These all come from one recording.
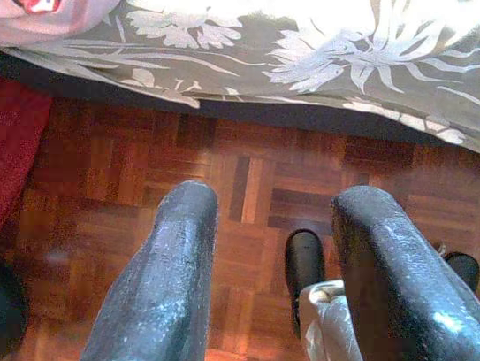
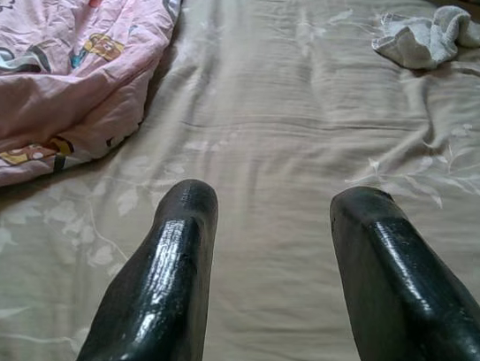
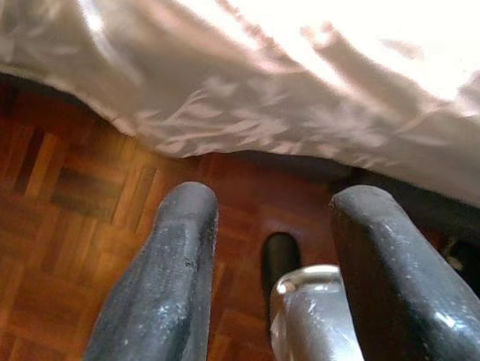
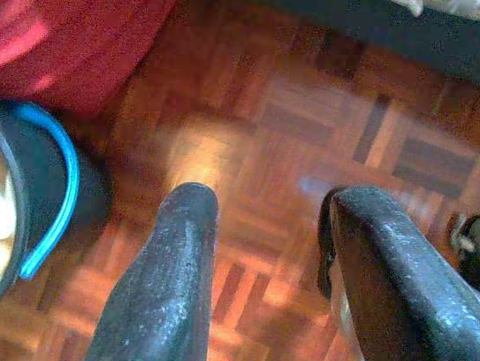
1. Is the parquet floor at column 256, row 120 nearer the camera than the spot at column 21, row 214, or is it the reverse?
spot at column 21, row 214
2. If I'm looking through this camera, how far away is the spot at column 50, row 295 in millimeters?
674
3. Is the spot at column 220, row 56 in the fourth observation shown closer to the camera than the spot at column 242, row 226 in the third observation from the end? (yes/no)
No.
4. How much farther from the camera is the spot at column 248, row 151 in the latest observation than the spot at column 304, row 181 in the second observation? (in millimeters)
232
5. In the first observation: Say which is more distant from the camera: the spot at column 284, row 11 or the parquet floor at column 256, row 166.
parquet floor at column 256, row 166
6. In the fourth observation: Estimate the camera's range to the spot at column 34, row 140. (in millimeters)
427
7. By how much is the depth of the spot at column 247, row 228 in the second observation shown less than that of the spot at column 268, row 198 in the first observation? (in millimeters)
330
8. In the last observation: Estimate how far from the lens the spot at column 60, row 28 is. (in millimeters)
442
